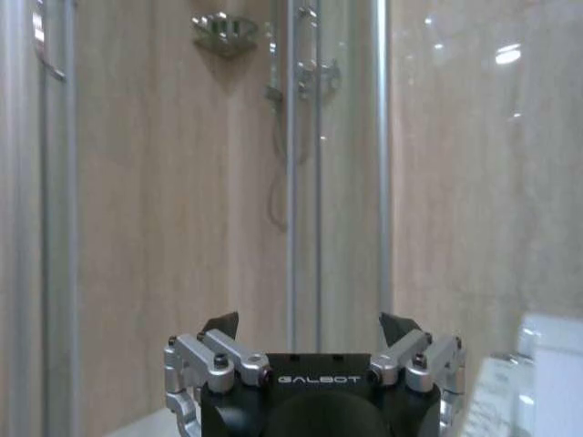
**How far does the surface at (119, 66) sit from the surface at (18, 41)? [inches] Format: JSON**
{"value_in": 11.8}

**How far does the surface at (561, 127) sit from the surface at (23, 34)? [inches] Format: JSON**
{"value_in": 60.3}

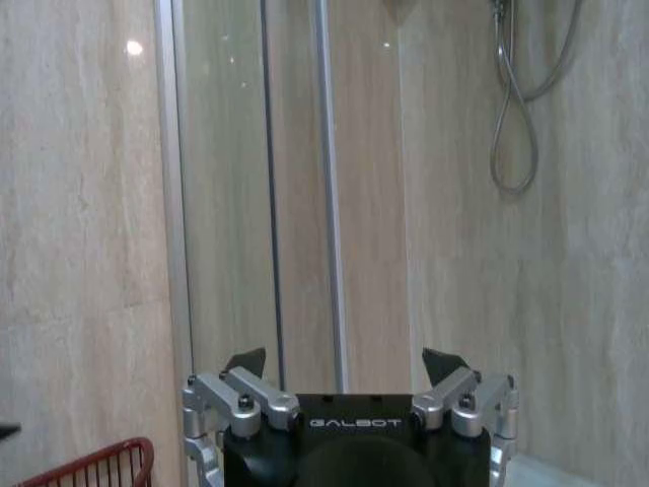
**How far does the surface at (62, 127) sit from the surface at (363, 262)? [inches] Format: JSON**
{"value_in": 32.3}

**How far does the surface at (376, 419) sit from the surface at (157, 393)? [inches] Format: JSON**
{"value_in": 27.7}

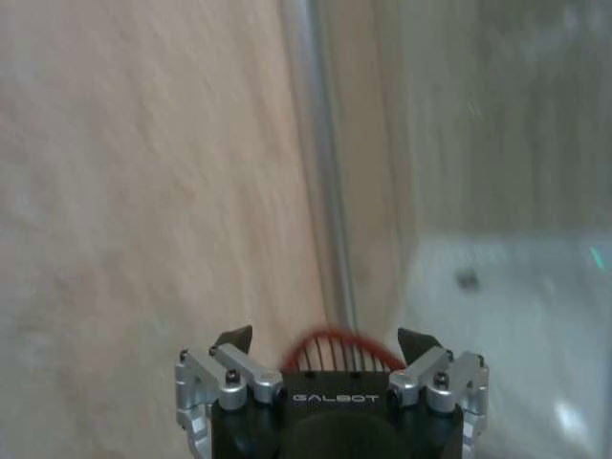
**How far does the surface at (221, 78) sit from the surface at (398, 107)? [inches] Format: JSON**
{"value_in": 9.1}

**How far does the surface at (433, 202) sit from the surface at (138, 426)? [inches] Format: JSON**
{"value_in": 15.5}

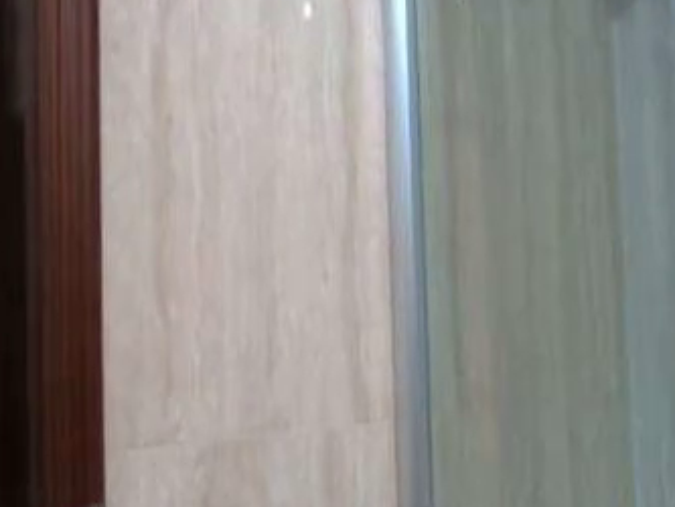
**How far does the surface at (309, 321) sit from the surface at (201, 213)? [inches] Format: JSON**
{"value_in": 7.8}

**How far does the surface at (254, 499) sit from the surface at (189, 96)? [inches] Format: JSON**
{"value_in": 14.9}

